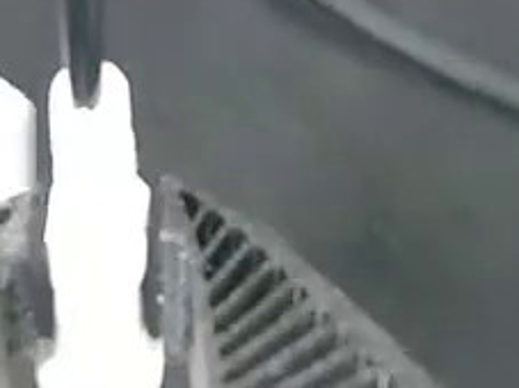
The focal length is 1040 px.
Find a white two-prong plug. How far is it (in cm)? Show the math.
Position in the image: (97, 316)
Edge pixels: (44, 233), (147, 233)
Apparent size = 147 - 44 = 103 px
Physical size ≈ 1.3 cm
Distance = focal length * physical size / apparent size = 1040 * 1.3 / 103 = 13.1 cm
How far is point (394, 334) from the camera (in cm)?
18.9
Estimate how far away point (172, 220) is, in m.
0.125
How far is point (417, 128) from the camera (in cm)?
19.2
